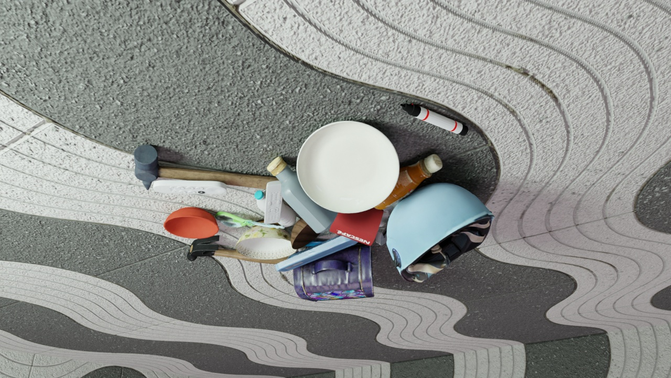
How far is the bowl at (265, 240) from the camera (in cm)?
116.0
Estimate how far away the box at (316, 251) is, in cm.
117.6
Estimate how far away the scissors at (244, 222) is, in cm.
109.7
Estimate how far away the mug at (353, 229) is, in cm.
106.1
